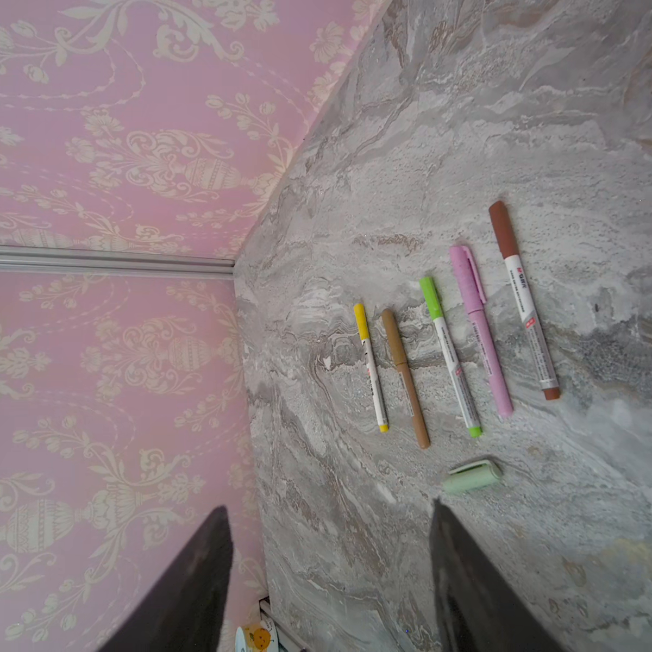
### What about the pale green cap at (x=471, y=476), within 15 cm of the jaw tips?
no

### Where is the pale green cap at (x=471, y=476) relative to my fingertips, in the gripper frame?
right 12.2 cm, down 15.9 cm and forward 15.3 cm

